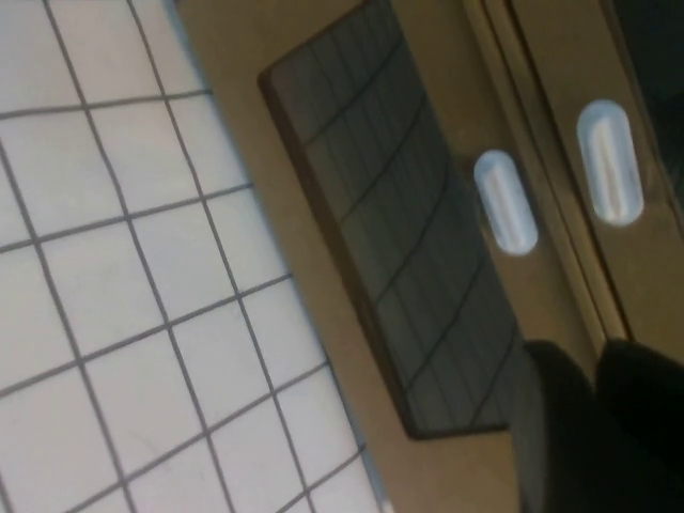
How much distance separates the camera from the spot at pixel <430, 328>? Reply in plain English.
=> The distance from the camera to the spot at pixel <430, 328> is 0.282 meters.
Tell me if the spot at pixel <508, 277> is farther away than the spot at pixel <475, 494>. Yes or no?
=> No.
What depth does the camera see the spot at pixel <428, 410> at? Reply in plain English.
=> Looking through the camera, the spot at pixel <428, 410> is about 0.294 meters away.
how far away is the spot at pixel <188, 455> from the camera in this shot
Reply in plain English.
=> The distance from the camera to the spot at pixel <188, 455> is 0.271 meters.
